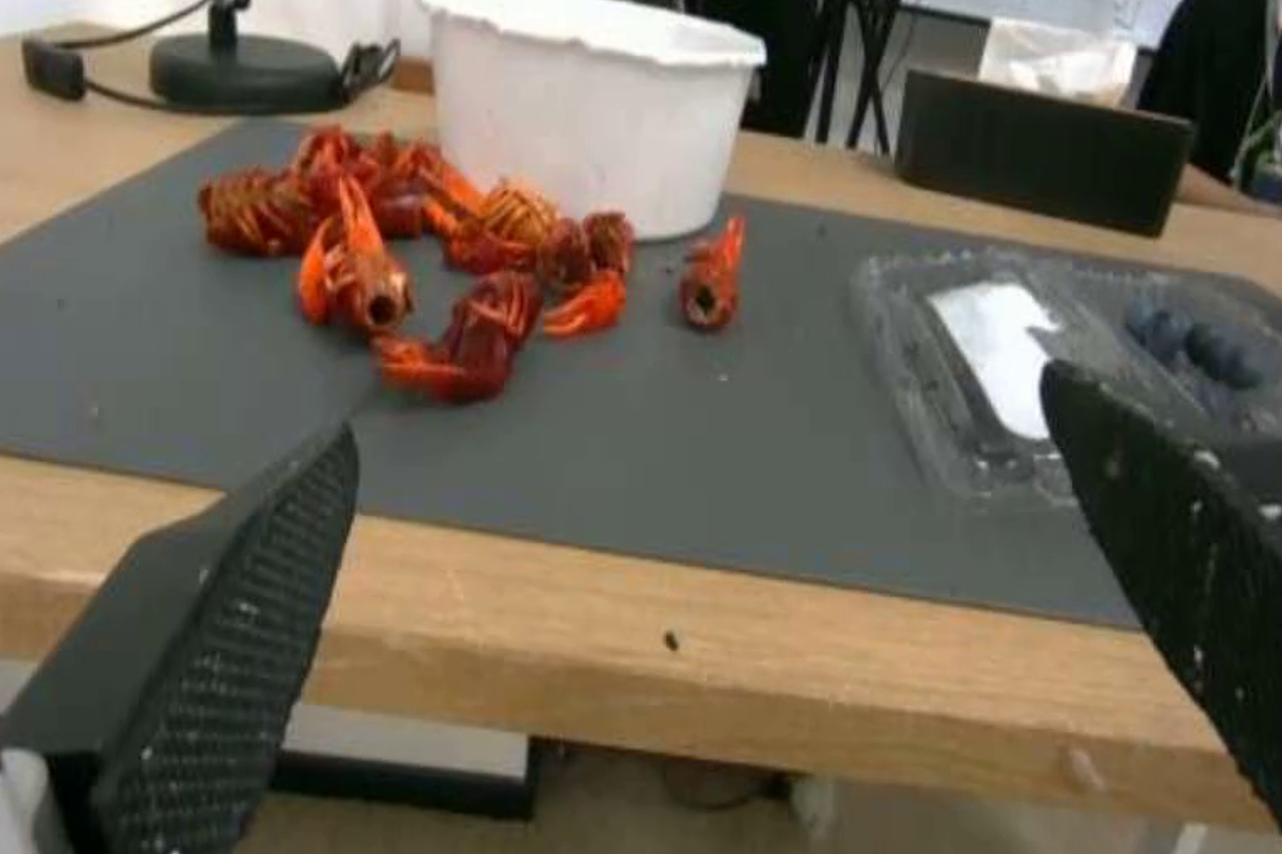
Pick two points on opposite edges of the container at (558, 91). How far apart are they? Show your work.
Physical span ≈ 18.5 cm
Edge pixels: (432, 50), (731, 147)
Apparent span = √((731 - 432)² + (147 - 50)²) = 314 px
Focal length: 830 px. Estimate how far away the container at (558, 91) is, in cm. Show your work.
Depth = focal length · physical span / apparent span = 830 · 18.5 / 314 = 48.9 cm
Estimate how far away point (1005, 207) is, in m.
0.73
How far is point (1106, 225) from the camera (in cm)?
72.3
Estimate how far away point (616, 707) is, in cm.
23.1
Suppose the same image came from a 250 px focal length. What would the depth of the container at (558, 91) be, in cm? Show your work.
Depth = focal length · physical span / apparent span = 250 · 18.5 / 314 = 14.7 cm
